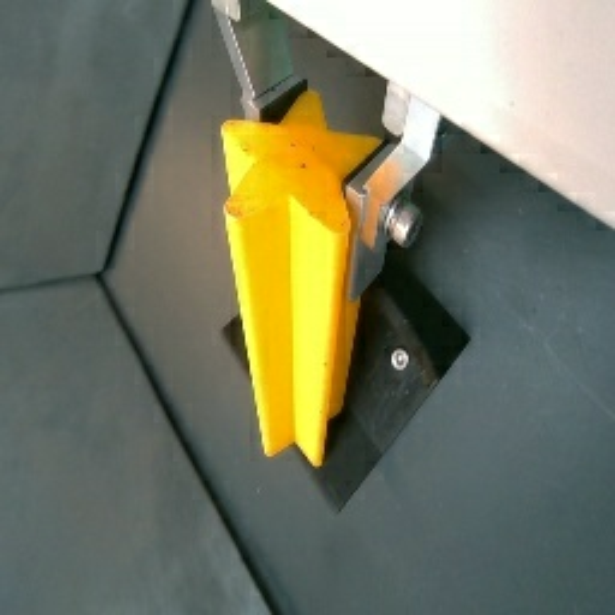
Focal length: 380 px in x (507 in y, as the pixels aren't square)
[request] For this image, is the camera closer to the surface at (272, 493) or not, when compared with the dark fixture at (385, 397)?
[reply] Nope
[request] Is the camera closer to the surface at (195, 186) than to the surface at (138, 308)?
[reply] Yep
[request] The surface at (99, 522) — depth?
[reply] 32.3 cm
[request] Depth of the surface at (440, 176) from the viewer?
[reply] 21.3 cm
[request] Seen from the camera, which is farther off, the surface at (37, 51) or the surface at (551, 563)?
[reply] The surface at (37, 51)
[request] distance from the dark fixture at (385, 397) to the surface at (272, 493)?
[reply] 12.3 cm
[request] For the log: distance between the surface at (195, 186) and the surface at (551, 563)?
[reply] 31.1 cm
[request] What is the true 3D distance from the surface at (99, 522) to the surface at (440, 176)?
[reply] 34.0 cm
